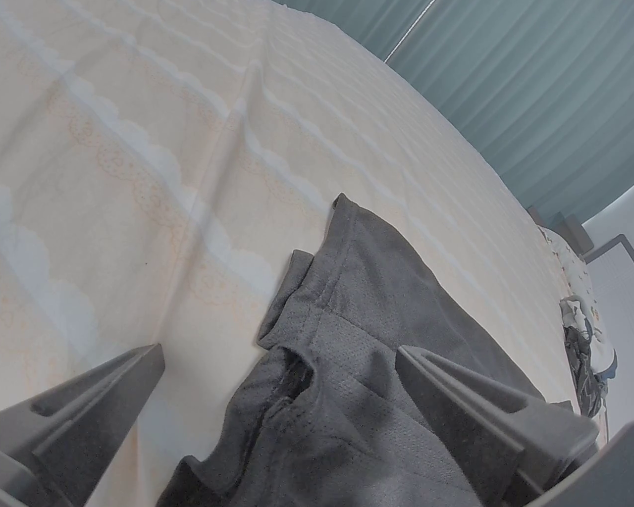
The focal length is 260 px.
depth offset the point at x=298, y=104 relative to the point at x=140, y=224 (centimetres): 13.4
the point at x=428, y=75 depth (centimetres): 119.8
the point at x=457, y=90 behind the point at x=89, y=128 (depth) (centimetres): 110.7
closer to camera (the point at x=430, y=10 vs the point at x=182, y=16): point at x=182, y=16
